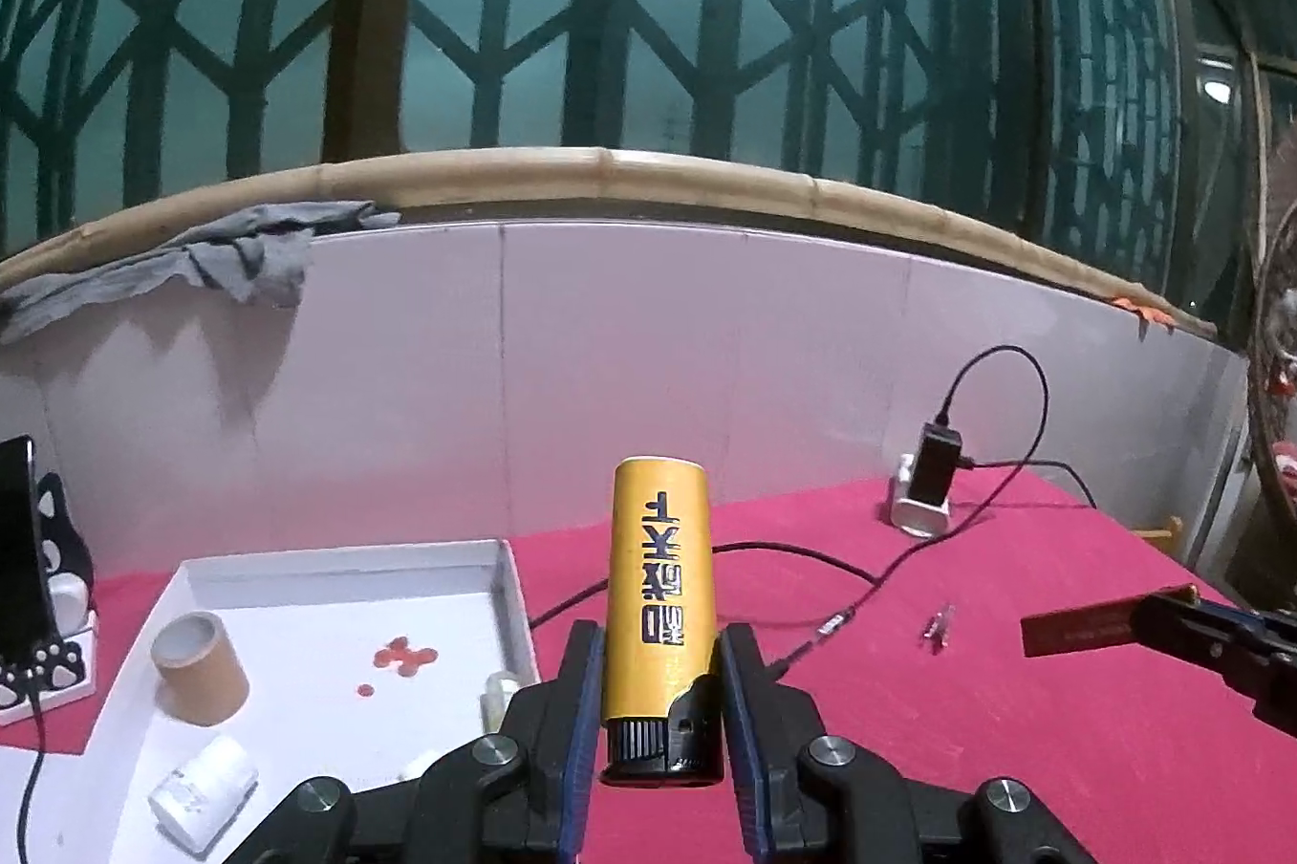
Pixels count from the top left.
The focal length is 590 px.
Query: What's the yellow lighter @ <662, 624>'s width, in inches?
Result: That'd be about 0.9 inches.
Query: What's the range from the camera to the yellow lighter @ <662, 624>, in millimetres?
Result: 118 millimetres, roughly.
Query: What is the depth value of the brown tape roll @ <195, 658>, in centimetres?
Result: Close to 24.0 centimetres.
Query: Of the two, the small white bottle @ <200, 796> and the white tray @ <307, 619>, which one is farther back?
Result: Farther: the white tray
